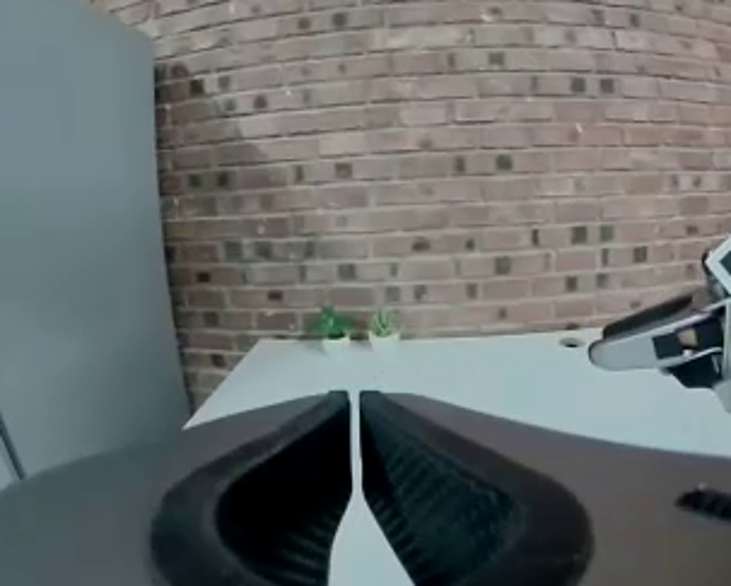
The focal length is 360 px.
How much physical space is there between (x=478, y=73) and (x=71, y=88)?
0.80 metres

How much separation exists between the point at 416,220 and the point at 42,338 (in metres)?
0.73

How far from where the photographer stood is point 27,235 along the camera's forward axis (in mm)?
395

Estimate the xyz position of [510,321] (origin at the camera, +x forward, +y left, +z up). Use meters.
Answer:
(0.852, -0.344, -0.075)

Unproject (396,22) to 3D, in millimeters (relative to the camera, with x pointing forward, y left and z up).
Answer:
(658, -77, 587)

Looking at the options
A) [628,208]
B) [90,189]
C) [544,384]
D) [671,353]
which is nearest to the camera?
[671,353]

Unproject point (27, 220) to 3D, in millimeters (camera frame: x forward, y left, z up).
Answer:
(392, 480, 82)

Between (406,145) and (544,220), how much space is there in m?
0.36

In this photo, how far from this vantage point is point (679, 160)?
0.72m

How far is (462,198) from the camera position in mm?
772

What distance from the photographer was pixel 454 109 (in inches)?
28.10

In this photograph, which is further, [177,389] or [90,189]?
[177,389]

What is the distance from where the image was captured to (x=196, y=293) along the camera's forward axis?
34.23 inches

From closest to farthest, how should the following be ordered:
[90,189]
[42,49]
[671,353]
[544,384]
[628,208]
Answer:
[671,353] → [42,49] → [90,189] → [544,384] → [628,208]

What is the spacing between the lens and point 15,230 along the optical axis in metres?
0.37

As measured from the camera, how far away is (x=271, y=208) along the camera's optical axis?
0.80m

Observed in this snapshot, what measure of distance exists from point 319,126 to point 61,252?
56.3 centimetres

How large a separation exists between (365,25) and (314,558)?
2.858 ft

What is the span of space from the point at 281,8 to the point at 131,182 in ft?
1.70

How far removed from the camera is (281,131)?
2.436 ft

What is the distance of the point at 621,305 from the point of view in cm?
83.1

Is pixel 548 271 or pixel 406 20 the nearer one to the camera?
pixel 406 20

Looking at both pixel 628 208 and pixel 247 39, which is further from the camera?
pixel 628 208
